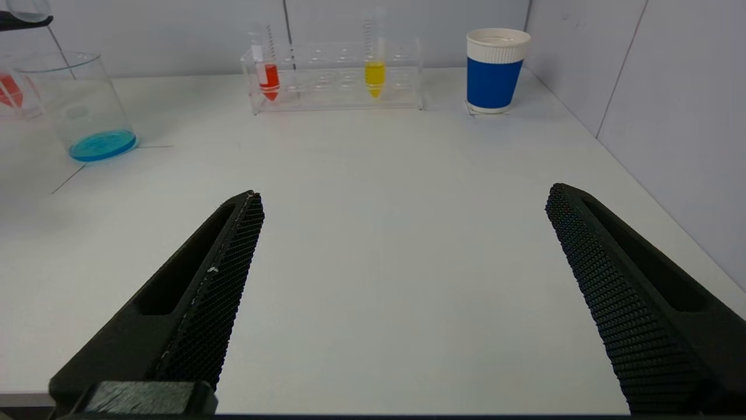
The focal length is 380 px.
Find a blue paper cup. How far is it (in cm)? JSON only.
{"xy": [496, 45], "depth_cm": 44.0}
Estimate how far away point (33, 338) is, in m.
0.252
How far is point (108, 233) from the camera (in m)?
0.335
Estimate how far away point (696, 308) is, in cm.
7.5
